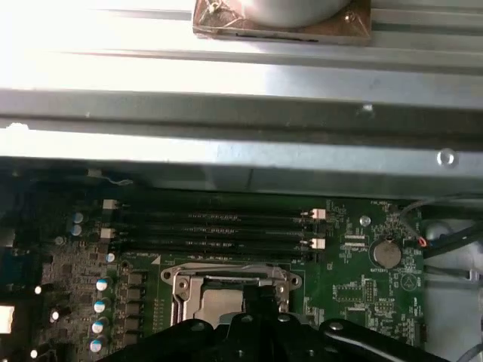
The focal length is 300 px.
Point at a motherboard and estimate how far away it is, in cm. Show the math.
Location: (133, 260)
Edges: (29, 273), (422, 273)
Apparent span = 422 - 29 = 393 px
True span ~ 29.1 cm
Distance from the camera = focal length * true span / apparent span = 300 * 29.1 / 393 = 22.2 cm
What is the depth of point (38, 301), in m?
0.211
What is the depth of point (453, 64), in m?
0.268
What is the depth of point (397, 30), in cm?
27.3
